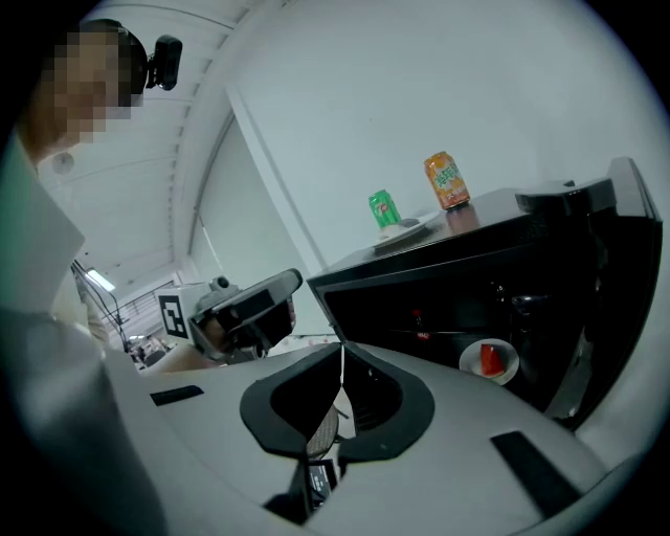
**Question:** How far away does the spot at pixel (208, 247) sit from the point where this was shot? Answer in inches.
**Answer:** Approximately 72.8 inches.

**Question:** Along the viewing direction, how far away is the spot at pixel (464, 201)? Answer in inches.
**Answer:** Estimated at 9.9 inches.

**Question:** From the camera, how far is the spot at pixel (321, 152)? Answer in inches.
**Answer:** Around 21.9 inches.

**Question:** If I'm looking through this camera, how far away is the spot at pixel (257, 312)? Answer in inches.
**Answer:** Close to 5.7 inches.

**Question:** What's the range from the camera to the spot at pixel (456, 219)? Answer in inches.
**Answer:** I'd estimate 6.7 inches.

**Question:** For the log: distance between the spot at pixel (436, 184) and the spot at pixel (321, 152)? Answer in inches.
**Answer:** Straight line: 19.5 inches.

